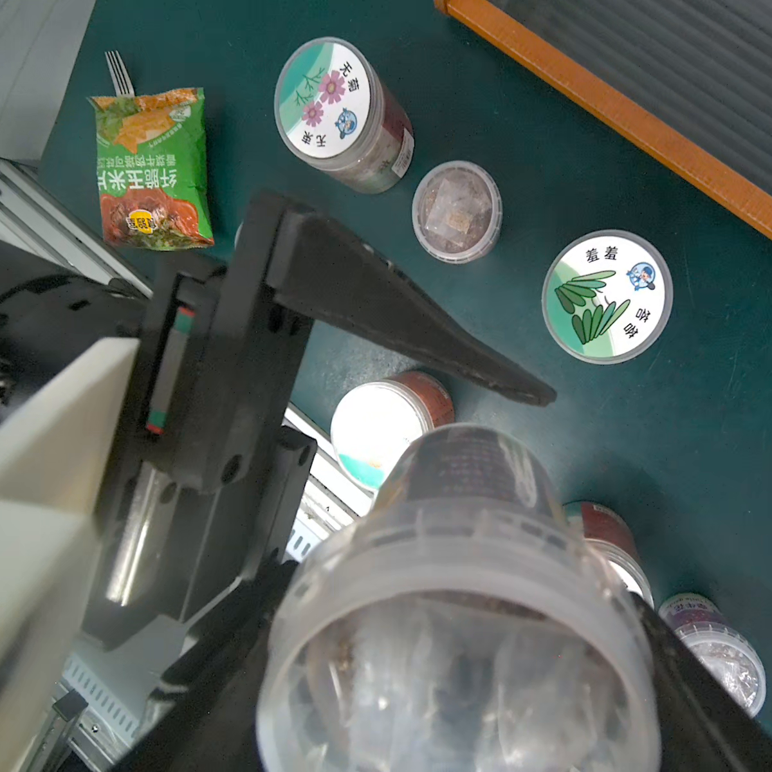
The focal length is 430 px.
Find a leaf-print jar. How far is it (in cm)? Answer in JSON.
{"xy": [343, 124], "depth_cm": 32.5}
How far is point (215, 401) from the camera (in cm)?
10.9
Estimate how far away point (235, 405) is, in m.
0.113
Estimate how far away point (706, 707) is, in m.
0.062
